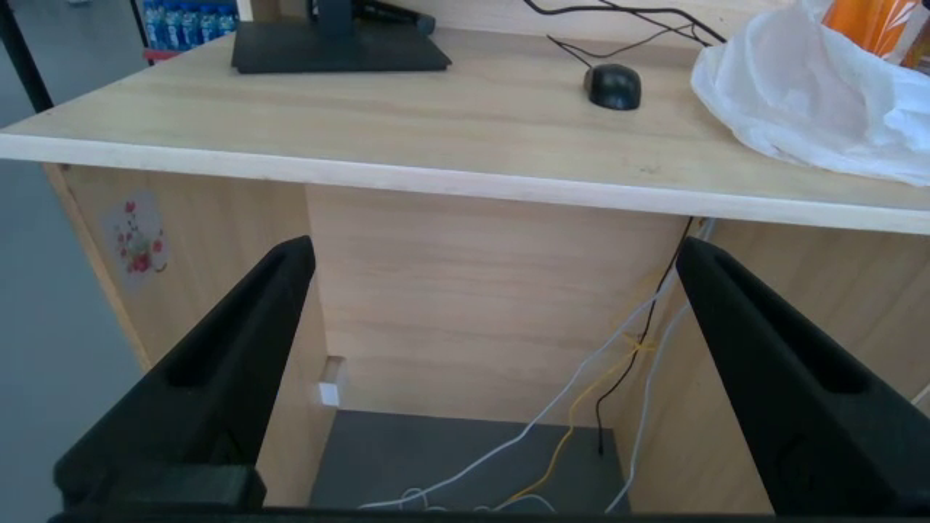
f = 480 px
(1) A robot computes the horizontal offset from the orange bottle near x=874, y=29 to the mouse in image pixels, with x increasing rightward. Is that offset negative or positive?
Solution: negative
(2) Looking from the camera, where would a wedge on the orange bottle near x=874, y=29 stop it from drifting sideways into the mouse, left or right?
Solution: left
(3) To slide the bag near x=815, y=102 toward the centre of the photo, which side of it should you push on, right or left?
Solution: right
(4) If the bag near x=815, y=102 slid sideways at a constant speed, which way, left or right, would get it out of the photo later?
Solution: left
